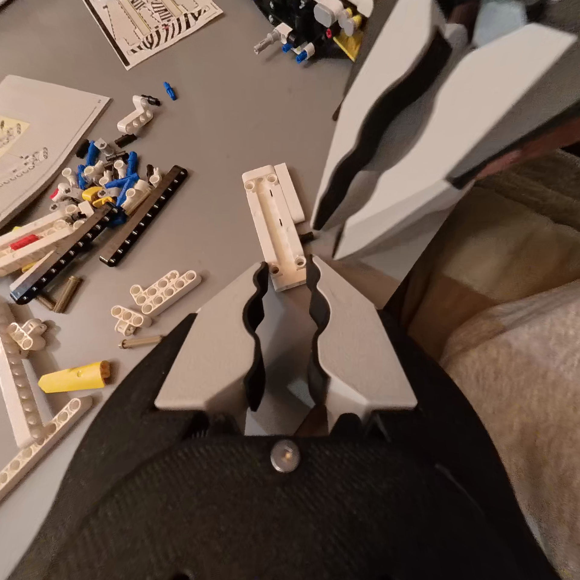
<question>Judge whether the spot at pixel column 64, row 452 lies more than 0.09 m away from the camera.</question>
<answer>yes</answer>
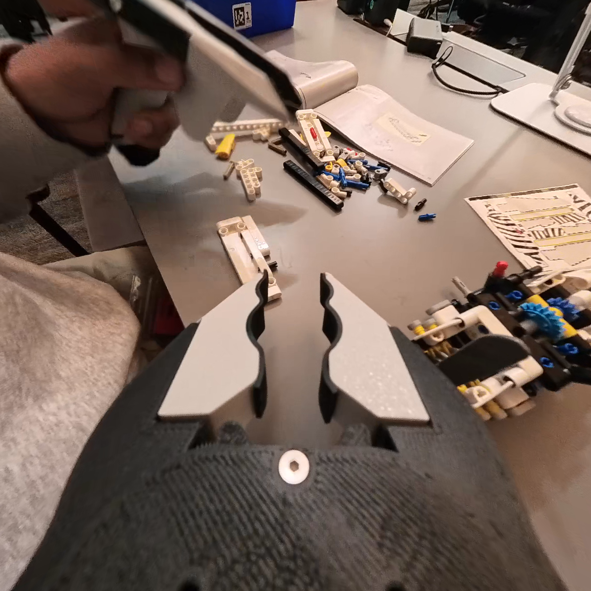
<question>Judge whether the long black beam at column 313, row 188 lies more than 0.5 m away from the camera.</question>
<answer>no</answer>
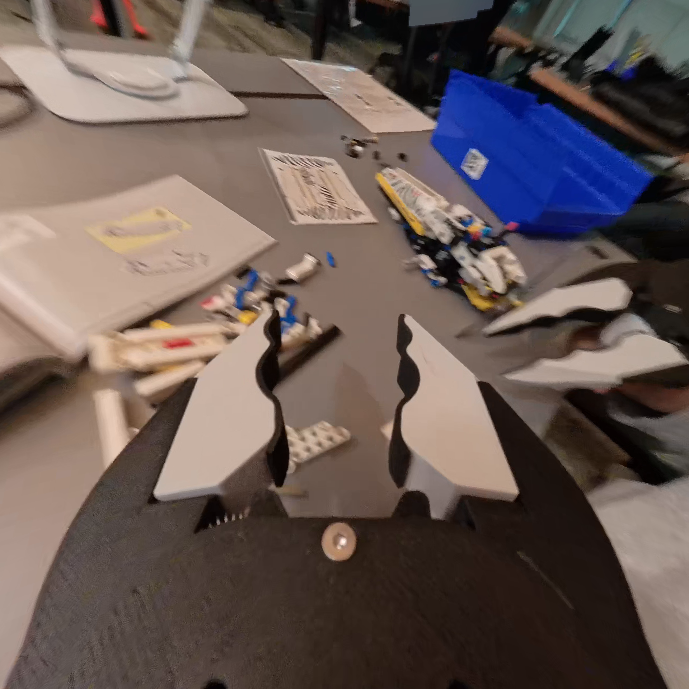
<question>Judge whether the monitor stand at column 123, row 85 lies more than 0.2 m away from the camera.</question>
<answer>yes</answer>
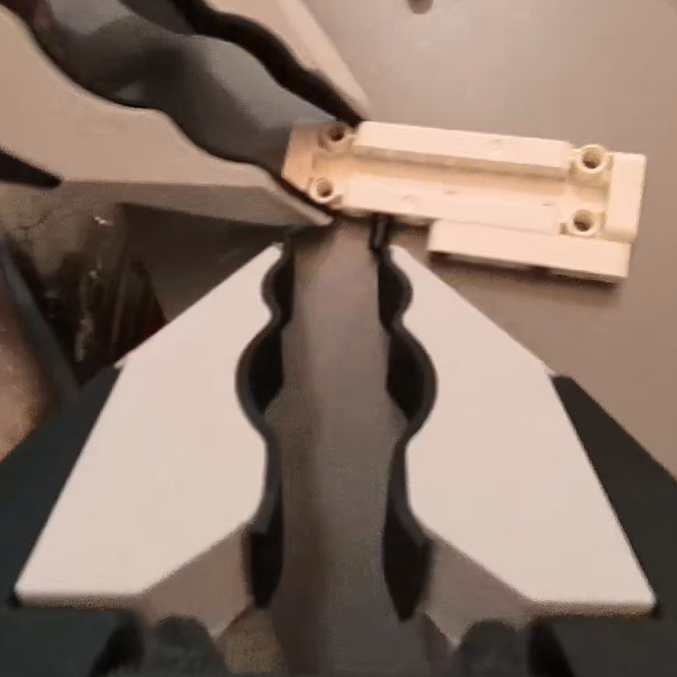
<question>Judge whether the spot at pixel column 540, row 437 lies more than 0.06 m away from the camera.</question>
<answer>yes</answer>
